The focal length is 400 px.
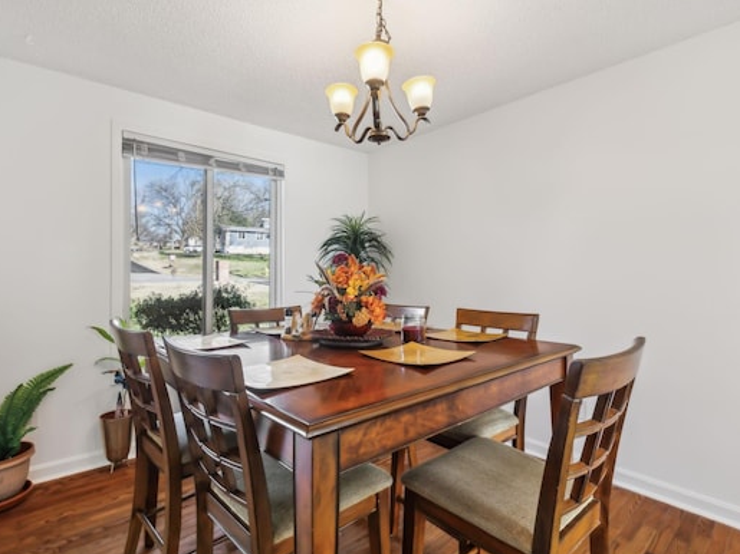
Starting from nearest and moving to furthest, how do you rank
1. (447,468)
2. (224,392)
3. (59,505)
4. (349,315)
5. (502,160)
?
(224,392)
(447,468)
(349,315)
(59,505)
(502,160)

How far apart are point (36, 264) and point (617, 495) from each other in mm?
3561

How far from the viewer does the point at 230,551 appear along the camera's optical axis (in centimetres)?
171

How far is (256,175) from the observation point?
10.8 feet

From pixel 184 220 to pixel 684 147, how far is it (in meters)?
3.20

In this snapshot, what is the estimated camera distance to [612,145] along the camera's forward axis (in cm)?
241

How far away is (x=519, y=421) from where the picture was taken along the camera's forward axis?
1.86m

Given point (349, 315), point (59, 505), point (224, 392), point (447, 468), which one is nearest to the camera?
point (224, 392)

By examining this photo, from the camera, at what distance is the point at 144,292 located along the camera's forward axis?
109 inches

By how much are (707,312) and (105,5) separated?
3257mm

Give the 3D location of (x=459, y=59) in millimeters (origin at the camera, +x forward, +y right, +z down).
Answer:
(2268, 500, -1229)

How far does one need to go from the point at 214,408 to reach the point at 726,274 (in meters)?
2.42

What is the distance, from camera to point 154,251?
2.81m

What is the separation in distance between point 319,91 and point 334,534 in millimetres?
2545

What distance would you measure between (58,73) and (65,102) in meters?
0.16

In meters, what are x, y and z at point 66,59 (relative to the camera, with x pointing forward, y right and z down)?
(2.19, -1.72, -1.23)

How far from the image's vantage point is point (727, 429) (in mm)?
2014

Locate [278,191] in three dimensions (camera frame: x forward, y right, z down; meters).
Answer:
(3.46, -0.81, -0.75)

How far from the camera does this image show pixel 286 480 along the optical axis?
1.21 meters

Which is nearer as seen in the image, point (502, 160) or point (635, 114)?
point (635, 114)

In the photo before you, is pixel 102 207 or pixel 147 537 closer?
pixel 147 537

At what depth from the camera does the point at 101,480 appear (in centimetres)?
229

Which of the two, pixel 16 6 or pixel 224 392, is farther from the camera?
pixel 16 6
